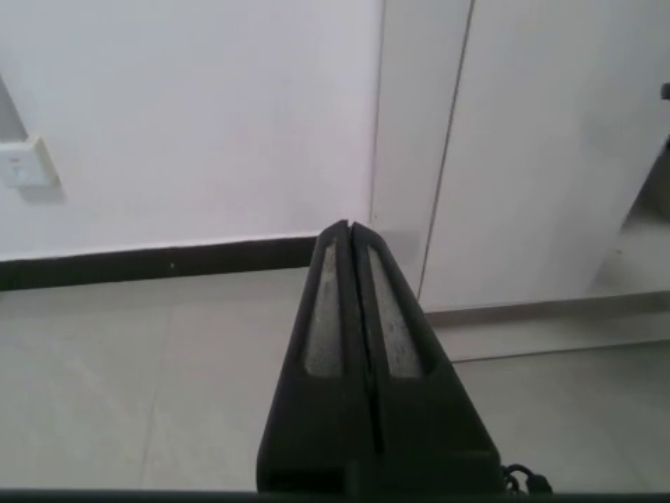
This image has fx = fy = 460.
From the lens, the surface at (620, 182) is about 455 millimeters away.
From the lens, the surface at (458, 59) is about 352 millimeters away.
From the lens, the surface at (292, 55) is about 546 millimeters away.
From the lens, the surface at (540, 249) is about 498 millimeters away.
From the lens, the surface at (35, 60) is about 503 millimeters away.
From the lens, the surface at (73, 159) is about 573 millimeters away.
